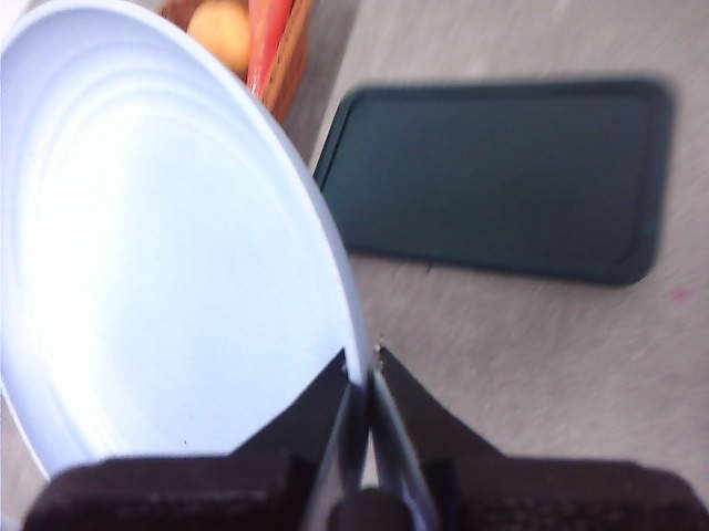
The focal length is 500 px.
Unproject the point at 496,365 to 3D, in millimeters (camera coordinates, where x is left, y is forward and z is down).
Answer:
(-88, 328, 67)

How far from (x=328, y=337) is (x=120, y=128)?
0.109 meters

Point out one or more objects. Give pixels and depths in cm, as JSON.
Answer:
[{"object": "blue plate", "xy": [166, 254], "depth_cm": 18.8}]

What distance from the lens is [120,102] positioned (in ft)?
0.577

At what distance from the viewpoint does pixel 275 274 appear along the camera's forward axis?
0.537 ft

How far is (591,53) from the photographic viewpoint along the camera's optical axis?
1.321ft

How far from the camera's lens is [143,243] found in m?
0.193

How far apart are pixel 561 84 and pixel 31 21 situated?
0.360 meters

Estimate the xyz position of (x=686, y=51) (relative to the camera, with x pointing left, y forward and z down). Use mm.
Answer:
(-242, 374, -160)

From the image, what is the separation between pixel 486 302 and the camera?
348mm

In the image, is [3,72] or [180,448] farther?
[180,448]

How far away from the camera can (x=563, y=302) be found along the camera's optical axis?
0.330 metres

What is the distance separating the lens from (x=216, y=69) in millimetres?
124

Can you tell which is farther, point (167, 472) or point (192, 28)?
point (192, 28)

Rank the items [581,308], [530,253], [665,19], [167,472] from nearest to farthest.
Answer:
[167,472] < [581,308] < [530,253] < [665,19]

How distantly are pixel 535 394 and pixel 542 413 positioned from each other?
0.012m

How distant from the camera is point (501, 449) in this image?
12.09 inches

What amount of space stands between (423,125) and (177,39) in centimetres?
31.8
